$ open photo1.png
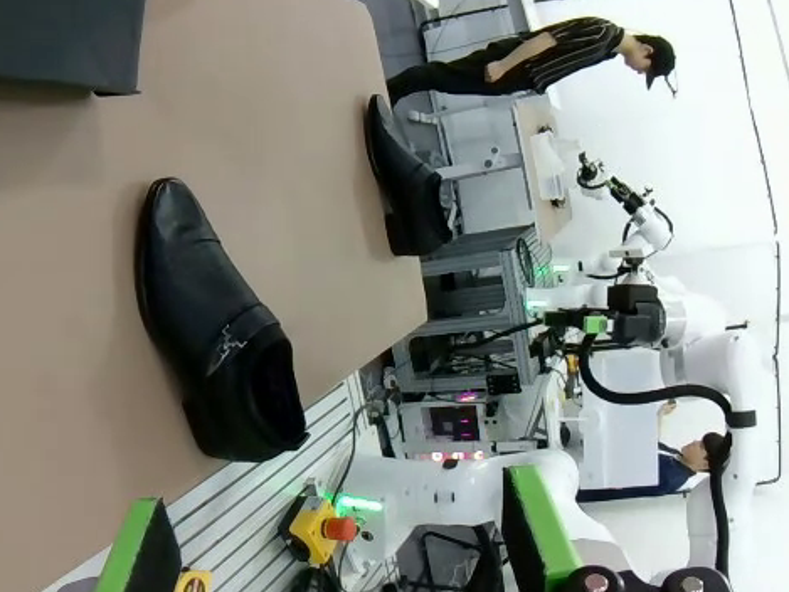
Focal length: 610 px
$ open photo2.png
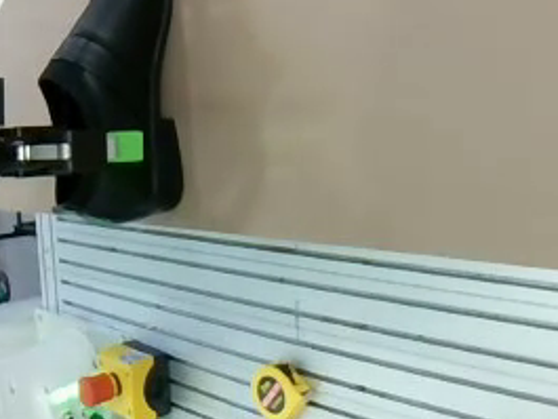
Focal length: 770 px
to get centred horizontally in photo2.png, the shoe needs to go right.
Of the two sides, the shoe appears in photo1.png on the left.
